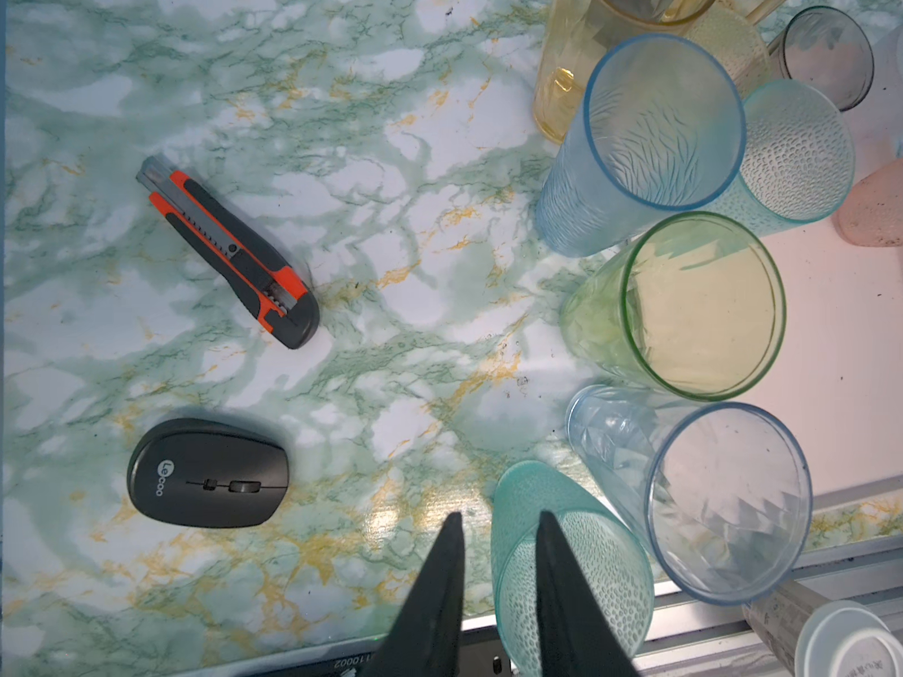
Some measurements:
Question: Would a rightward sideways sweep of the gripper, in the camera's view, be the direction that could clip the box cutter @ [262, 278]?
Answer: No

Question: To nudge the box cutter @ [262, 278] with the gripper, which way should the gripper head, right or left, from the camera's view?
Answer: Left

